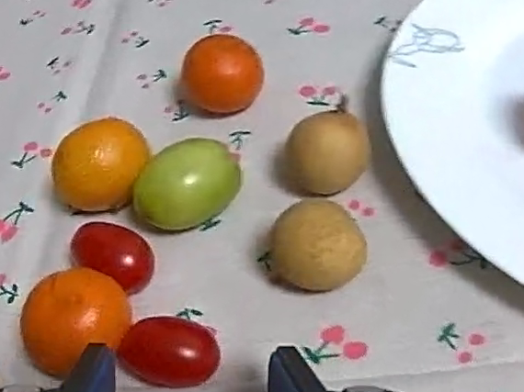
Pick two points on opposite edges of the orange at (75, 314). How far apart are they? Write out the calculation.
Real size ~ 3.4 cm
Edge pixels: (23, 344), (123, 289)
Size in pixels = sqrt((123 - 23)**2 + (344 - 289)**2) = 114 px
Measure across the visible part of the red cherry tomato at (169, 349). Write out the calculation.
Real size ~ 2.0 cm
Edge pixels: (169, 316), (169, 386)
Size in pixels = 386 - 316 = 70 px
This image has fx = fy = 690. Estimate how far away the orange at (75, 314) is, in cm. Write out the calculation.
Distance from the camera = focal length * real size / size in pixels = 690 * 3.4 / 114 = 20.6 cm
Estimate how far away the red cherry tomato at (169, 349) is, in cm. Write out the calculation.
Distance from the camera = focal length * real size / size in pixels = 690 * 2.0 / 70 = 19.7 cm
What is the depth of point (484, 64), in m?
0.244
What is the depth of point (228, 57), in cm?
25.6
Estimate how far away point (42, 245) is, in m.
0.242
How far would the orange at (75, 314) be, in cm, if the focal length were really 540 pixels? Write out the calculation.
Distance from the camera = focal length * real size / size in pixels = 540 * 3.4 / 114 = 16.1 cm
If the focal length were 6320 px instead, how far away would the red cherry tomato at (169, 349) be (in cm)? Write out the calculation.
Distance from the camera = focal length * real size / size in pixels = 6320 * 2.0 / 70 = 180.6 cm
